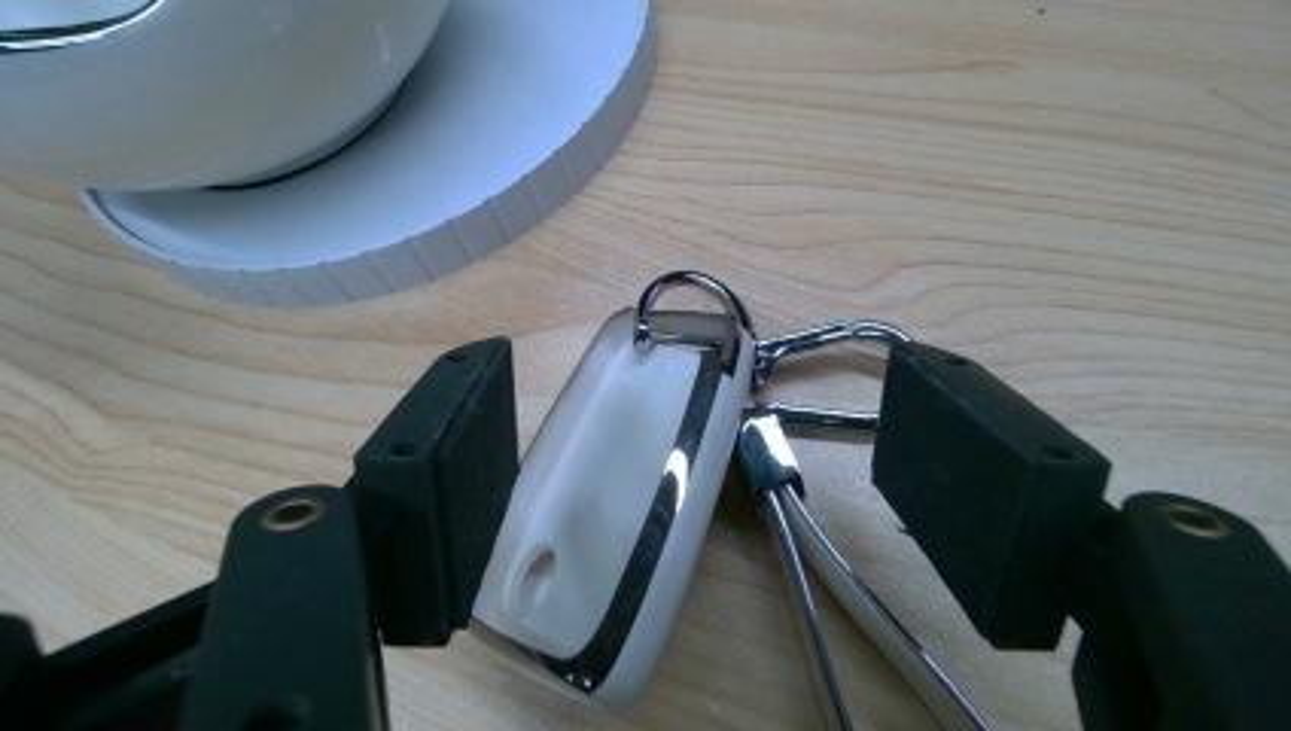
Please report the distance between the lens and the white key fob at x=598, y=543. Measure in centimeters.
About 11 cm.

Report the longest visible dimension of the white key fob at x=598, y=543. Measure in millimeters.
About 65 mm.

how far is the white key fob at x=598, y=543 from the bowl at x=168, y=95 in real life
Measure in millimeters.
About 107 mm.

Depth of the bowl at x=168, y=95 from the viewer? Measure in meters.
About 0.11 m.

